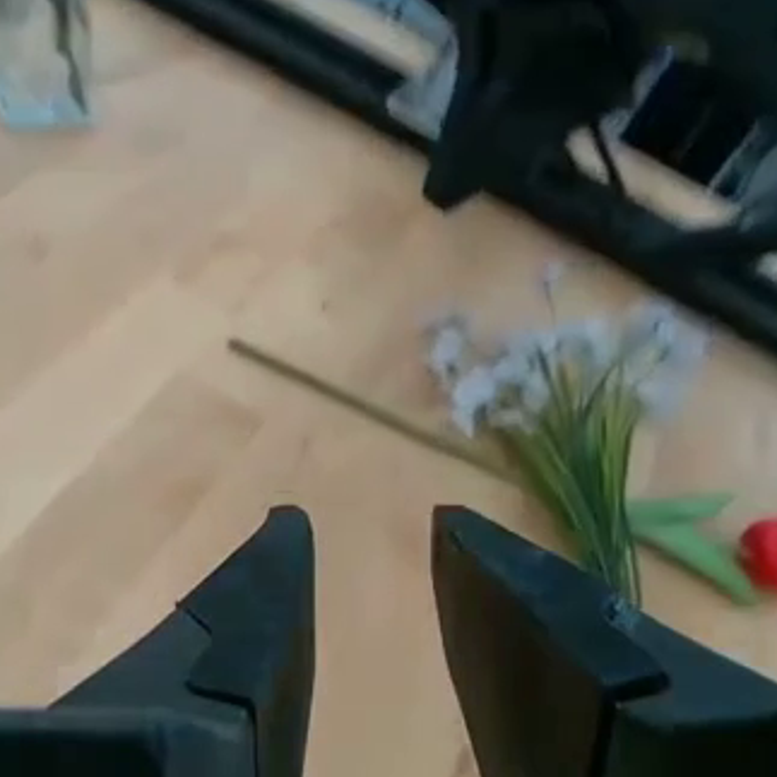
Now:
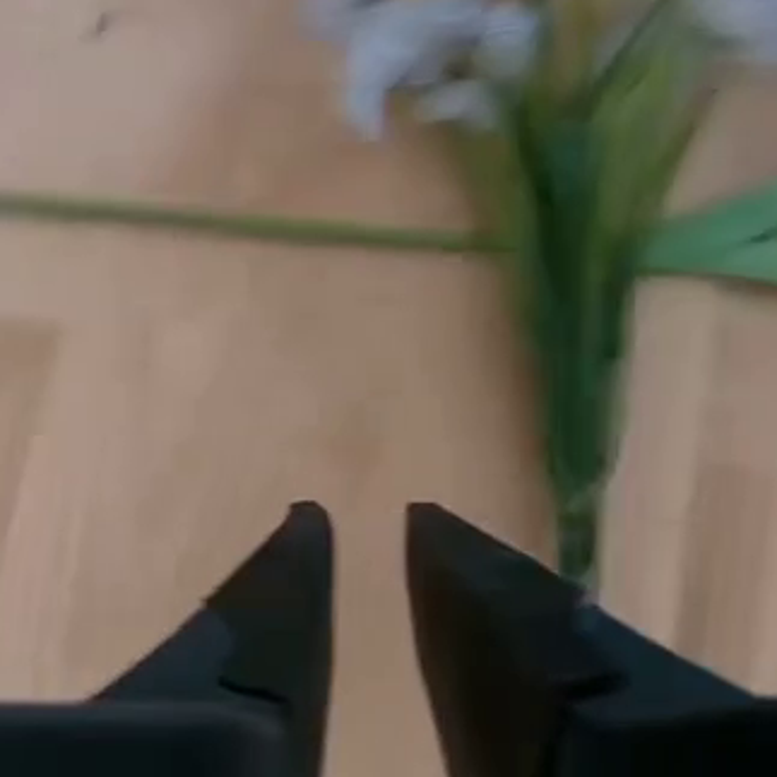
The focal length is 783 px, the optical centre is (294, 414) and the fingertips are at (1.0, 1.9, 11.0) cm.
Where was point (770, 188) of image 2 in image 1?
[672, 501]
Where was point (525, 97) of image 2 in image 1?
[546, 420]
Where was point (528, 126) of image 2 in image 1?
[551, 430]
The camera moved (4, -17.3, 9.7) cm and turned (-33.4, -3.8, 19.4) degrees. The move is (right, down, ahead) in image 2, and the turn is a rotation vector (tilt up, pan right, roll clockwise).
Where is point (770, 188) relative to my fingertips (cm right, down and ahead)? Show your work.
Same point in image 1: (672, 501)
Lens distortion: small
With the camera's turn undone = (672, 501) rotated by (33.4, 3.8, -19.4) degrees = (733, -166)
Parallax in y = -166 - 188 = -354 px
Pixels from centre = -166 - 414 = -580 px
Depth = (focal length × move down - pixels from centre × move ahead) / parallax = (783 × (-17.3) - (-580) × 9.7) / (-354) = (-13545.9 - (-5626)) / (-354) = -7919.9 / (-354) = 22.4 cm
Right of the camera ≈ 13.8 cm
Down from the camera ≈ -6.6 cm
From the fingertips = (right, down, depth) - fingertips = (13.8, -6.6, 22.4) - (1.0, 1.9, 11.0) = (12.8, -8.5, 11.4) cm
Between the fingers? no
